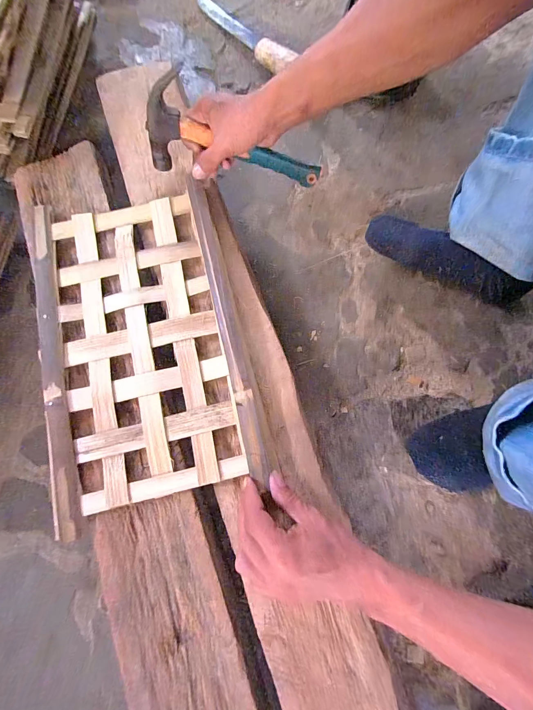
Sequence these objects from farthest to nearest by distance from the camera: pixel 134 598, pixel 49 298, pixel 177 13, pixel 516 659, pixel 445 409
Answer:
pixel 177 13, pixel 445 409, pixel 49 298, pixel 134 598, pixel 516 659

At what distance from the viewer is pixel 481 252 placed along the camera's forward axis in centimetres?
36.3

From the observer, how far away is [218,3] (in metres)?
0.57

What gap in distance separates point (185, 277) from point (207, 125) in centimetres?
17.8

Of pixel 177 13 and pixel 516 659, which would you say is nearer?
pixel 516 659

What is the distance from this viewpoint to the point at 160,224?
394 mm

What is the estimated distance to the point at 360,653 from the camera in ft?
0.98

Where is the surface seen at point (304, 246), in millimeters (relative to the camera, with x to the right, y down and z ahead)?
(56, -160, 460)

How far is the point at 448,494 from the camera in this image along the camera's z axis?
15.24 inches

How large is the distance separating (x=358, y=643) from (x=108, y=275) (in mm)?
475

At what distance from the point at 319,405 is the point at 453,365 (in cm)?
19.5

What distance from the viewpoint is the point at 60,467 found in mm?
325

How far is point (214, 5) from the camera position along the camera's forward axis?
1.867ft

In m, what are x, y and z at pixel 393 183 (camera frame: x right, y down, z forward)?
(0.200, -0.270, 0.491)

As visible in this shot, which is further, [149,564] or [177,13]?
[177,13]

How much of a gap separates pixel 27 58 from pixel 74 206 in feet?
0.67

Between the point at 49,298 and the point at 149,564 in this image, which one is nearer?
the point at 149,564

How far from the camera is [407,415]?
0.40m

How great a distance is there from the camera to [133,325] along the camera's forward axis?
364mm

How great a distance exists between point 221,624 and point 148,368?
0.879 feet

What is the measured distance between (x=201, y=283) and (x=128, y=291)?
8.6 cm

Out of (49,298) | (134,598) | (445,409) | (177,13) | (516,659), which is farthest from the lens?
(177,13)

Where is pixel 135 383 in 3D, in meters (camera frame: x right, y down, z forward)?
(-0.147, 0.032, 0.349)
